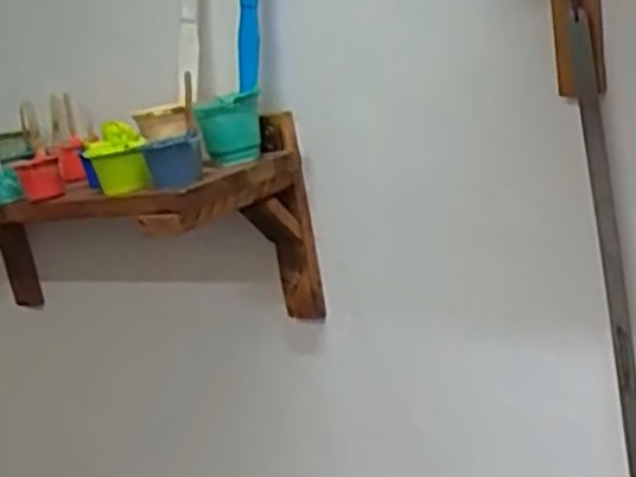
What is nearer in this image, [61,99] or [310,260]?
[310,260]

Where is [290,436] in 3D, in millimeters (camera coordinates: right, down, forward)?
(-47, 330, 1502)

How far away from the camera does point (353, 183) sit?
1103 mm

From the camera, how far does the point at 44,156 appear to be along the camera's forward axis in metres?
1.066

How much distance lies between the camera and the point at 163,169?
94.6 centimetres

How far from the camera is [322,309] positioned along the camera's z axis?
1.082 m

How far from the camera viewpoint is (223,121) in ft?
3.385

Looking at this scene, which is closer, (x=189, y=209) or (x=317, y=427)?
(x=189, y=209)

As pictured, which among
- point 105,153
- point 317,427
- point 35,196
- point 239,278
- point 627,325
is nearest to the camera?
point 627,325

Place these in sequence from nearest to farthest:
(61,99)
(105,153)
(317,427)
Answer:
(105,153)
(61,99)
(317,427)

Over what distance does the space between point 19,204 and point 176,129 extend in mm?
218

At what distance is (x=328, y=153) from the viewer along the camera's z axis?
108.3cm

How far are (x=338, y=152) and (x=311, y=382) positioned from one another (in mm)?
469

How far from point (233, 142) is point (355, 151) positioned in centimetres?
16.1

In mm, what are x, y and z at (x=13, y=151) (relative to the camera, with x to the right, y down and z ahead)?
(-428, -123, 1258)

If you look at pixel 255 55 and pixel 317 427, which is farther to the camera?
pixel 317 427

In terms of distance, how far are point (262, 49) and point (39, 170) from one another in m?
0.307

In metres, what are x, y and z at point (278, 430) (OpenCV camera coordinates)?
(-0.067, 0.324, 1.520)

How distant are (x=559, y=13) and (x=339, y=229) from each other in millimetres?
400

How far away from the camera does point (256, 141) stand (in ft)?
3.369

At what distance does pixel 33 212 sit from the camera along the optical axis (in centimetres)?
112.5

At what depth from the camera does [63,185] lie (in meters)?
1.082

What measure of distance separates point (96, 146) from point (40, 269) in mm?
652
